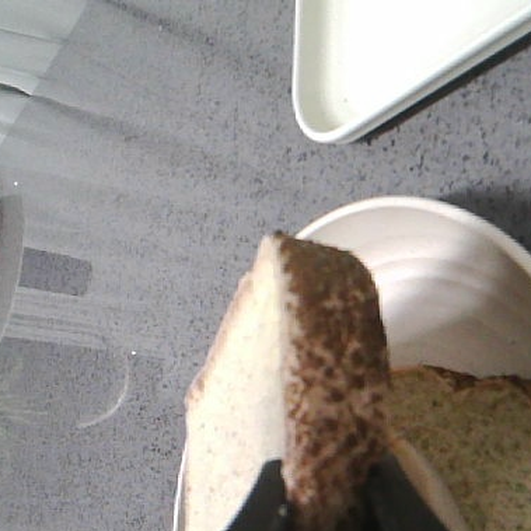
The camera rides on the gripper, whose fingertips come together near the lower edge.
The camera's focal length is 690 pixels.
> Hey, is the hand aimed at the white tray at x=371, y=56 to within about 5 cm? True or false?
False
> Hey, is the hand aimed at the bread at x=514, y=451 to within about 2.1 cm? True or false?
False
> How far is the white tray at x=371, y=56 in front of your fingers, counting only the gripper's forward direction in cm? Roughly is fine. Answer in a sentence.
The axial distance from the jaws to the white tray at x=371, y=56 is 18 cm.
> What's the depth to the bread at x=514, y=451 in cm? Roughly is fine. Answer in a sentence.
Judging by eye, the bread at x=514, y=451 is 15 cm from the camera.
